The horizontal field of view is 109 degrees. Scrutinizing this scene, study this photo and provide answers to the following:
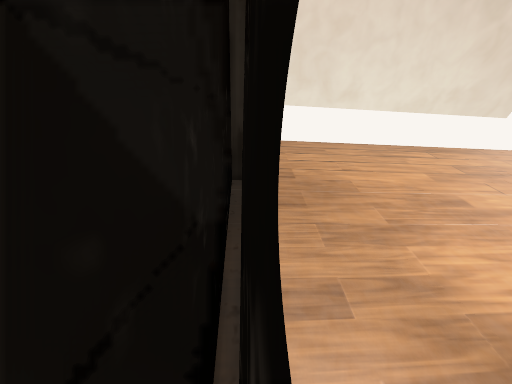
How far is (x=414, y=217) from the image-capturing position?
948 millimetres

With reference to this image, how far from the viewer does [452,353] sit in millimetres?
502

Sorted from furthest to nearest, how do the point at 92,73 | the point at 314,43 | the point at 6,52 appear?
1. the point at 314,43
2. the point at 92,73
3. the point at 6,52

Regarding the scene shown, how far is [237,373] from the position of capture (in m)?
0.443

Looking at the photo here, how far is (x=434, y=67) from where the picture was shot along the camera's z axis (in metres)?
2.756

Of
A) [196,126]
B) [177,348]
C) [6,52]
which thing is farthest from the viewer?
[196,126]

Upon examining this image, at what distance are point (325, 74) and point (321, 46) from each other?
0.354 metres

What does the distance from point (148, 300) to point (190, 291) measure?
0.109 meters

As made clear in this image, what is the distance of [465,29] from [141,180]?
4.403 meters

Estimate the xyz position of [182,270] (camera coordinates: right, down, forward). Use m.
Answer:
(-0.072, 0.077, 0.179)

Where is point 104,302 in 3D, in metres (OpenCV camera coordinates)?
(-0.063, 0.046, 0.076)

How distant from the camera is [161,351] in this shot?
0.439 ft

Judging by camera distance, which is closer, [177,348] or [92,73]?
[92,73]

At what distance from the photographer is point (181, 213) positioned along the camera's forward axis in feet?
0.568

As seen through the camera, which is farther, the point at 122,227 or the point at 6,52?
the point at 122,227

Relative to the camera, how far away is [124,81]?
0.283ft

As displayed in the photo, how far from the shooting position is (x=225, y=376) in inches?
17.24

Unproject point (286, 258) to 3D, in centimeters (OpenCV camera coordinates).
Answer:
(11.8, 25.8, 70.6)

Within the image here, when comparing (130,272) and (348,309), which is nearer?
(130,272)

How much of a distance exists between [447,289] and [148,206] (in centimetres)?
98.0

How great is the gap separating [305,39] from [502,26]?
272.6cm

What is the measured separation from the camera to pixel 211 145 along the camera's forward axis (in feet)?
1.106

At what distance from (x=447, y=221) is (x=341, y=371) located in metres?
0.959
